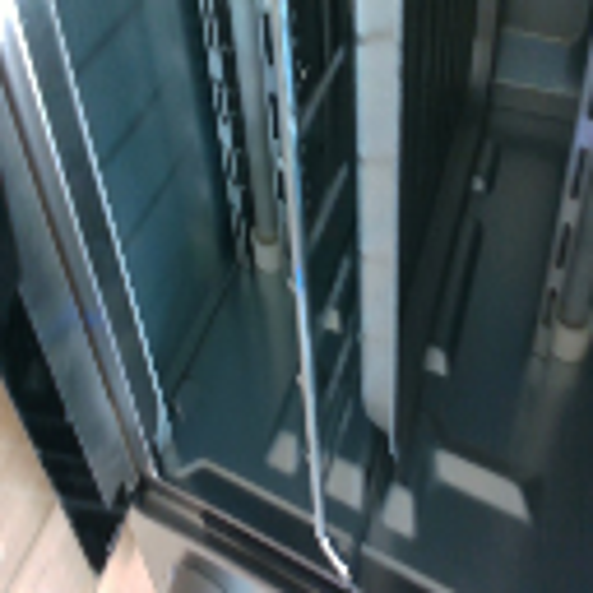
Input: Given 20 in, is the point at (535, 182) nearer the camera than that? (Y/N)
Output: Y.
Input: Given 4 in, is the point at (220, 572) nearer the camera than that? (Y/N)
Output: N.
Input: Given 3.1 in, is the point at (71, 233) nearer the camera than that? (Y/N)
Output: N.
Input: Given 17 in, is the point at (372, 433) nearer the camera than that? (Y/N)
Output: Y.
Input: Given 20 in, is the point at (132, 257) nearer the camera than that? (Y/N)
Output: Y.
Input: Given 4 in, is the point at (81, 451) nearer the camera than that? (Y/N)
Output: N.
